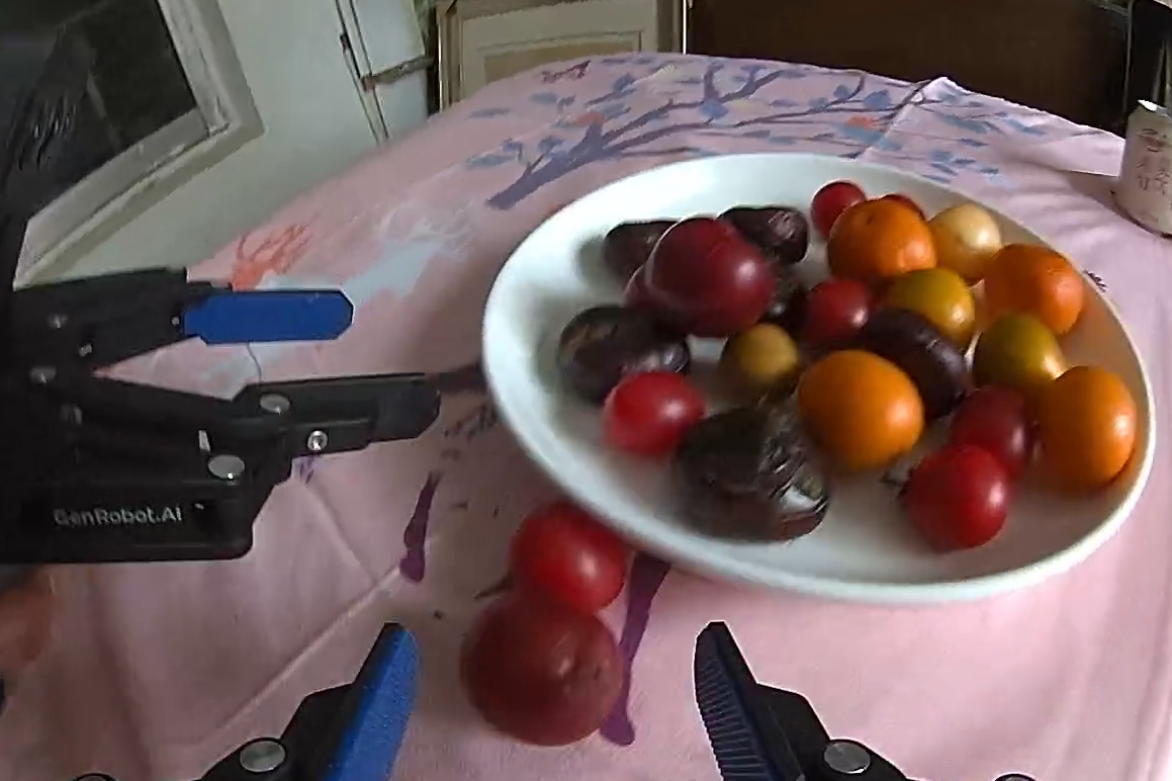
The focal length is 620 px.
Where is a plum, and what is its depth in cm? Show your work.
Position in the image: (542, 668)
Opposite edges: (467, 641), (617, 703)
Span in the image = √((617 − 467)² + (703 − 641)²) = 162 px
True span ≈ 3.8 cm
Depth = focal length × true span / span in the image = 620 × 3.8 / 162 = 14.5 cm
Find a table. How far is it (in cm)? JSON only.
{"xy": [1010, 701], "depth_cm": 12.9}
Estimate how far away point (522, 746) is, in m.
0.152
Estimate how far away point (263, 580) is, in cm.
20.4
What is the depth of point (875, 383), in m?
0.161
